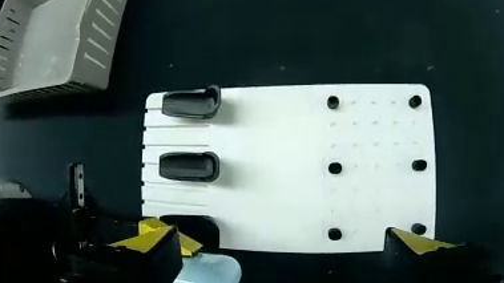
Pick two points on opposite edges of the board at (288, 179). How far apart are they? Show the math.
Physical size ≈ 16.1 cm
Edge pixels: (288, 85), (288, 253)
Apparent size = 253 - 85 = 168 px
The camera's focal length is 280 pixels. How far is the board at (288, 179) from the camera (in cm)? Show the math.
Distance from the camera = focal length * physical size / apparent size = 280 * 16.1 / 168 = 26.8 cm
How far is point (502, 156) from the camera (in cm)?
23.8
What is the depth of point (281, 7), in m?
0.295
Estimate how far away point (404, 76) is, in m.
0.266
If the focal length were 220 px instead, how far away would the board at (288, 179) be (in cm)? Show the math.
Distance from the camera = focal length * physical size / apparent size = 220 * 16.1 / 168 = 21.1 cm
